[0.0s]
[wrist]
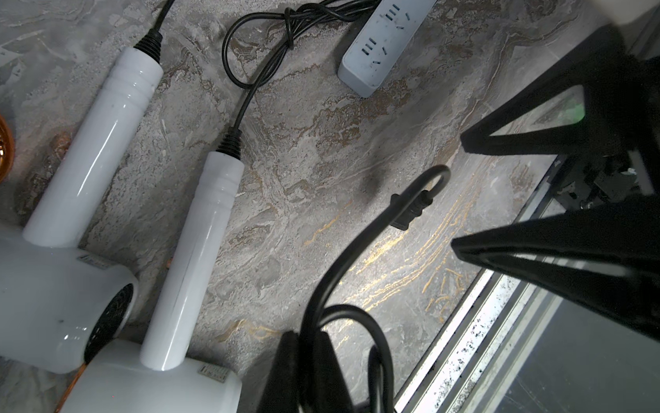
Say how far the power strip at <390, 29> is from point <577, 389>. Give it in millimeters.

I'd say 399 millimeters.

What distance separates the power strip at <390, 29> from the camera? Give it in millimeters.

The depth is 256 millimeters.

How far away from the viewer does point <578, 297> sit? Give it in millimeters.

Roughly 145 millimeters.

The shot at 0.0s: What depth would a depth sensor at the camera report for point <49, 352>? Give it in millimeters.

157 millimeters, roughly.

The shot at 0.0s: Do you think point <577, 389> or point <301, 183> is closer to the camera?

Point <301, 183> is closer.

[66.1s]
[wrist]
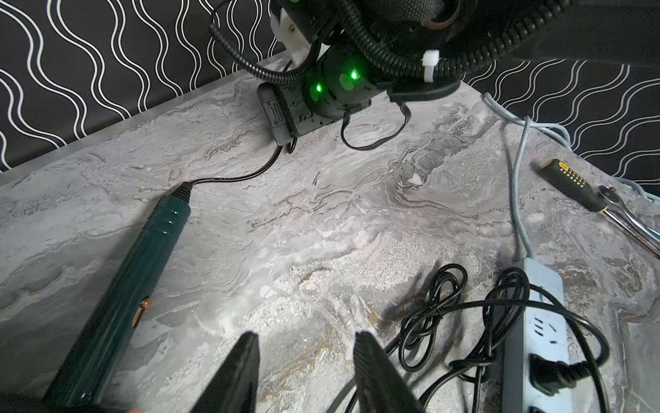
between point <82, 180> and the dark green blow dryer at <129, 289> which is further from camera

Probably point <82, 180>.

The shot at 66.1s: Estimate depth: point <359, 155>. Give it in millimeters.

It's 383 millimeters away.

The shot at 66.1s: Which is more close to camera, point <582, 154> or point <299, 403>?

Should be point <299, 403>.

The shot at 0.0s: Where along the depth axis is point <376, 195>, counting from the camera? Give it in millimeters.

Roughly 275 millimeters.

